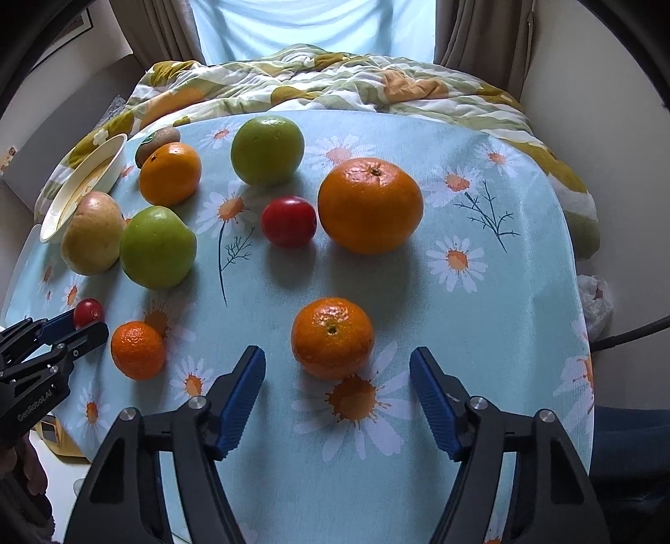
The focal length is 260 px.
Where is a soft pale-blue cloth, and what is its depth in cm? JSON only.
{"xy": [326, 469], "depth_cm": 10.3}
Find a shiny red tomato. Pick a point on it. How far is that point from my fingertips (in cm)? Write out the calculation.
Where the fingertips would meet: at (337, 356), depth ≈ 12.9 cm
Shiny red tomato: at (289, 218), depth ≈ 13.8 cm
Forward = object depth − fingertip depth = 13.8 − 12.9 = 0.9 cm
Right of the fingertips ≈ -2.7 cm
Down from the fingertips ≈ -7.4 cm
Distance = √(forward² + right² + down²) = √(0.9² + (-2.7)² + (-7.4)²) = 7.9 cm
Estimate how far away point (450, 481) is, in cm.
9.3
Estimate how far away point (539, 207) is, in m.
0.145
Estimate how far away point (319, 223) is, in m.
0.165
